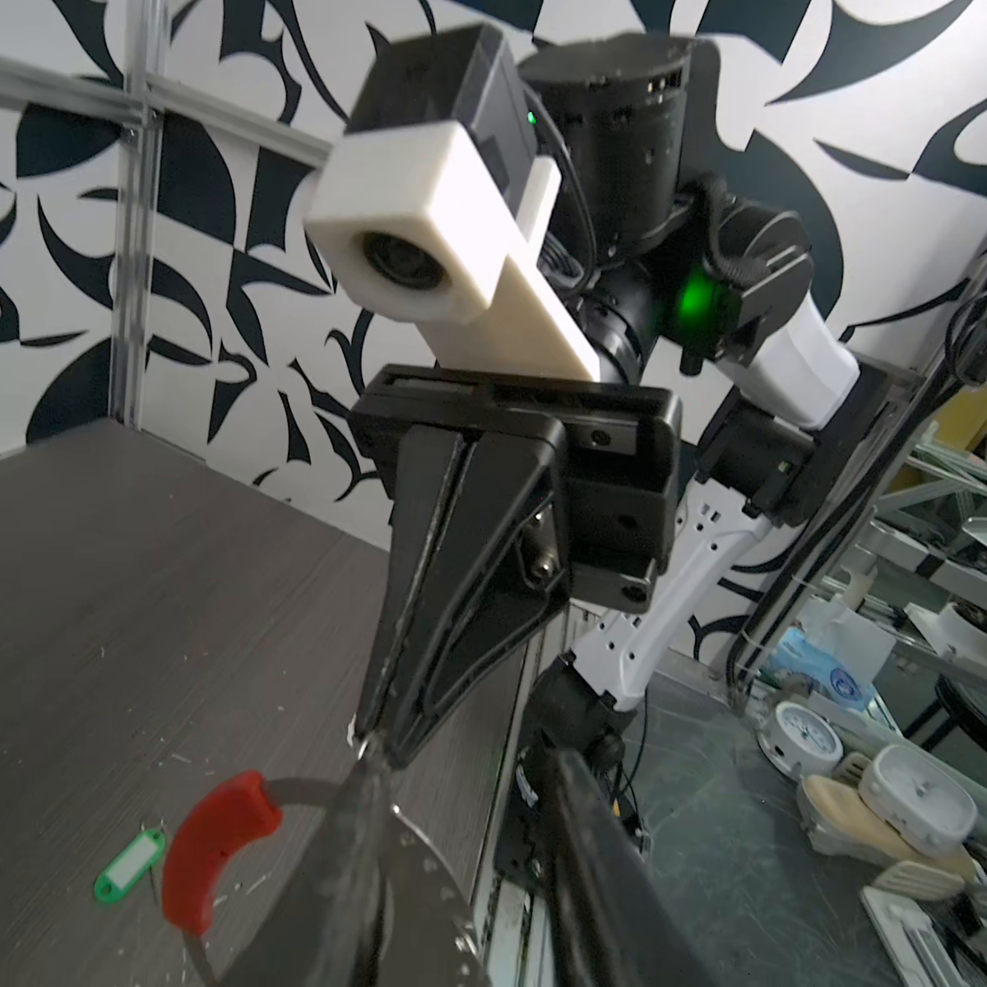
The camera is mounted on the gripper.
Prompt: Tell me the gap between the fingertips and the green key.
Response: The green key is 0.435 metres away.

